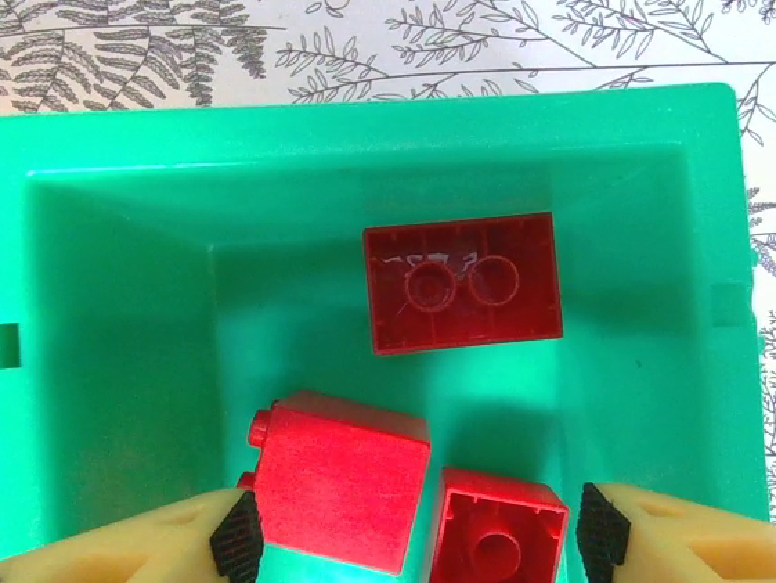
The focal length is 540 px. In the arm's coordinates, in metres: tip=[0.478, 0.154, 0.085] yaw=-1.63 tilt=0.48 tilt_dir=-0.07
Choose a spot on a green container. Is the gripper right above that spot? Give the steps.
Green container: at (168, 258)
Going straight down, the gripper lands at: (417, 465)
Gap right in the picture ≈ -0.060 m
Gap up in the picture ≈ 0.050 m
Picture right, in the arm's axes = (cos(yaw), sin(yaw)) = (cos(-1.63), sin(-1.63)) = (-0.059, -0.998)
Picture up, in the arm's axes = (-sin(yaw), cos(yaw)) = (0.998, -0.059)
Move = gap right × picture right + gap up × picture up = -0.060 × (-0.059, -0.998) + 0.050 × (0.998, -0.059) = (0.053, 0.057) m
New position = tip + move = (0.478, 0.154) + (0.053, 0.057) = (0.531, 0.211) m
Length of the move = √(0.053² + 0.057²) = 0.078 m
Lined up (within 0.02 m)? 0.078 ≥ 0.02, so no
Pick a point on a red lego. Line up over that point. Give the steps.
Red lego: at (454, 284)
Going straight down, the gripper lands at: (417, 465)
Gap right in the picture ≈ 0.009 m
Gap up in the picture ≈ 0.043 m
Picture right, in the arm's axes = (cos(yaw), sin(yaw)) = (cos(-1.63), sin(-1.63)) = (-0.059, -0.998)
Picture up, in the arm's axes = (-sin(yaw), cos(yaw)) = (0.998, -0.059)
Move = gap right × picture right + gap up × picture up = 0.009 × (-0.059, -0.998) + 0.043 × (0.998, -0.059) = (0.042, -0.012) m
New position = tip + move = (0.478, 0.154) + (0.042, -0.012) = (0.520, 0.142) m
Length of the move = √(0.042² + (-0.012)²) = 0.044 m
Lined up to begin with (within 0.02 m)? 0.044 ≥ 0.02, so no
